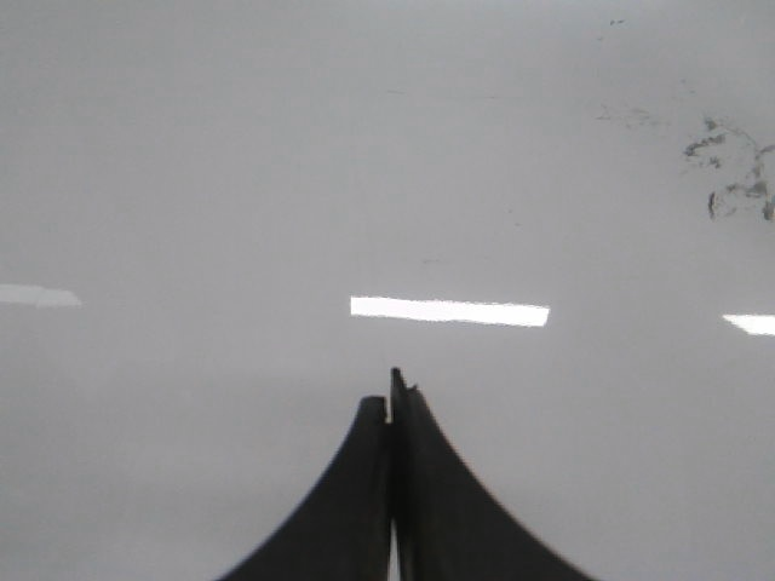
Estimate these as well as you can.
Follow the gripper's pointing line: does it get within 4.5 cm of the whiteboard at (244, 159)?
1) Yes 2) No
2) No
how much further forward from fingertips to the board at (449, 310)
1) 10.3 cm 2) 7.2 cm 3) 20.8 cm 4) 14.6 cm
3) 20.8 cm
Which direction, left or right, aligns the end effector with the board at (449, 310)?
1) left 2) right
2) right
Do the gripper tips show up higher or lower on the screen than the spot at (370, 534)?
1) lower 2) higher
2) higher
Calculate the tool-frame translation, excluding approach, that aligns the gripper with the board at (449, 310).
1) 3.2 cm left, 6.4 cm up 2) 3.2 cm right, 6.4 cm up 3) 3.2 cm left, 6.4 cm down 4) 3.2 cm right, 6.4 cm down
4) 3.2 cm right, 6.4 cm down
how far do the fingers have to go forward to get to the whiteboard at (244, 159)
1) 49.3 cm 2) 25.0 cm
2) 25.0 cm
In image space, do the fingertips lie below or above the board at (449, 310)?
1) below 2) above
1) below
